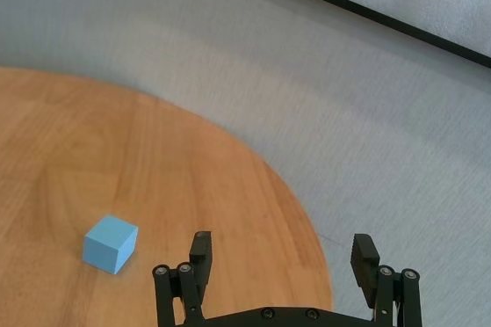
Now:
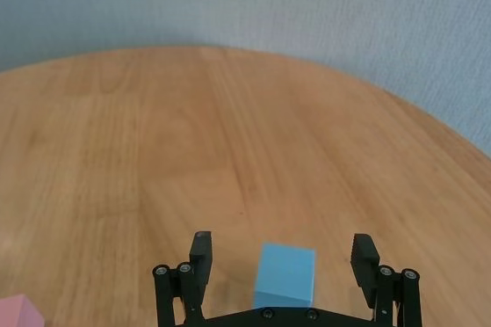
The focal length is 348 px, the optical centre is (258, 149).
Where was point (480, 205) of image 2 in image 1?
[282, 244]
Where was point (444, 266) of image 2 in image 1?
[232, 270]
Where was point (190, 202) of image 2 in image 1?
[75, 187]
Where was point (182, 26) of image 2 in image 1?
[131, 74]
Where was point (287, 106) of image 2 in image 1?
[183, 150]
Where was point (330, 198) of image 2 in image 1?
[178, 212]
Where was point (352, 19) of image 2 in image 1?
[254, 104]
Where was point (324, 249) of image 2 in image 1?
[155, 239]
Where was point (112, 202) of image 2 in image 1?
[17, 172]
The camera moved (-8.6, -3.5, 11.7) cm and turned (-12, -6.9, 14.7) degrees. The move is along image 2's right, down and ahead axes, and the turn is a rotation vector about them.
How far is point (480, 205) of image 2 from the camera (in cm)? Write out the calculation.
In image 1: (282, 244)
Lens distortion: small
Without the rotation = (282, 244) rotated by (12, 6.9, -14.7) degrees = (337, 156)
Disparity in x = 337 - 480 = -143 px
Pixels from centre = 337 - 258 = 79 px
Depth = (focal length * move right - pixels from centre * move ahead) / disparity = (348 * (-8.6) - 79 * 11.7) / (-143) = (-2992.8 - 924.3) / (-143) = -3917.1 / (-143) = 27.4 cm
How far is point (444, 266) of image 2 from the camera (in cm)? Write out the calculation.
In image 1: (232, 270)
Lens distortion: small
Without the rotation = (232, 270) rotated by (12, 6.9, -14.7) degrees = (295, 191)
Disparity in x = 295 - 444 = -149 px
Pixels from centre = 295 - 258 = 37 px
Depth = (focal length * move right - pixels from centre * move ahead) / disparity = (348 * (-8.6) - 37 * 11.7) / (-149) = (-2992.8 - 432.9) / (-149) = -3425.7 / (-149) = 23.0 cm
